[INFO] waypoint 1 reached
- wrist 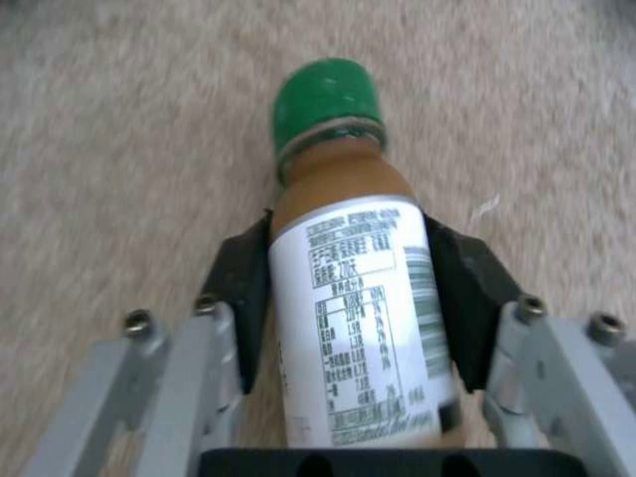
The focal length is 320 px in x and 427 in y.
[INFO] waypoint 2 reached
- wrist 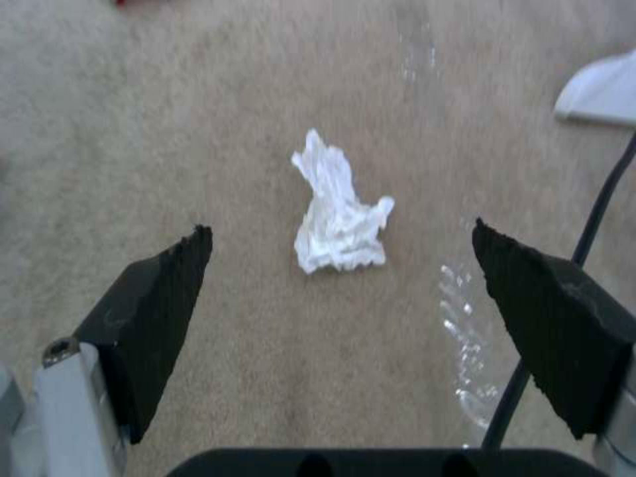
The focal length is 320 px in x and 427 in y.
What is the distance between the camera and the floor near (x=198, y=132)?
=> 14.0 inches.
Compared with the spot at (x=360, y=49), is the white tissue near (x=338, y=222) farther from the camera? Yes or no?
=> No.
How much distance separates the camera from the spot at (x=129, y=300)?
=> 3.2 inches.
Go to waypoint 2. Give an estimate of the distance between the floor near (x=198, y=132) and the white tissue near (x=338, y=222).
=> 7.0 inches.
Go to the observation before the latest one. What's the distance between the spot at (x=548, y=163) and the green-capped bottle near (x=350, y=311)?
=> 5.7 inches.
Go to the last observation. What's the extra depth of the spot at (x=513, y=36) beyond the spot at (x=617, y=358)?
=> 15.5 inches.
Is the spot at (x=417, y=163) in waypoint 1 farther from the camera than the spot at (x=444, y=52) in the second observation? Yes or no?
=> No.
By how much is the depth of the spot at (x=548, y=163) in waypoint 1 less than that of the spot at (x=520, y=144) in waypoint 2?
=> 8.4 inches.
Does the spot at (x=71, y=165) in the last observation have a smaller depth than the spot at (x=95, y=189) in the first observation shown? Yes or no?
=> No.
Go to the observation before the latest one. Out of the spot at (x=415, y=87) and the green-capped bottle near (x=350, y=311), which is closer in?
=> The green-capped bottle near (x=350, y=311).
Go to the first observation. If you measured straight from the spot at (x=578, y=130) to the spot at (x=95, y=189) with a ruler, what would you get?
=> 9.4 inches.
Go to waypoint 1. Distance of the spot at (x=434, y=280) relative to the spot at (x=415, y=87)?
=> 3.5 inches.
